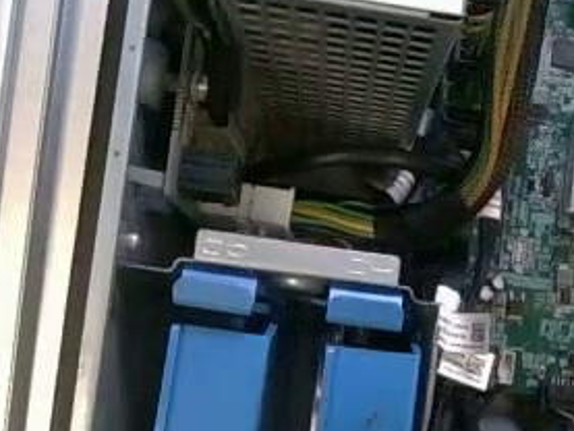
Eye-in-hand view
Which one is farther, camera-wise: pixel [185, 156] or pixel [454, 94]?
pixel [454, 94]
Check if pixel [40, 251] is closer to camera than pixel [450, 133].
nope
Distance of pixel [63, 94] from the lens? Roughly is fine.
roughly 35 cm
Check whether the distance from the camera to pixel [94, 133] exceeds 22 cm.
nope
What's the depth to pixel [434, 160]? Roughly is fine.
roughly 24 cm
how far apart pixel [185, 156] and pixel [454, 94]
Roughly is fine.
roughly 15 cm
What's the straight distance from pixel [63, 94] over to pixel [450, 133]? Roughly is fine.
roughly 16 cm
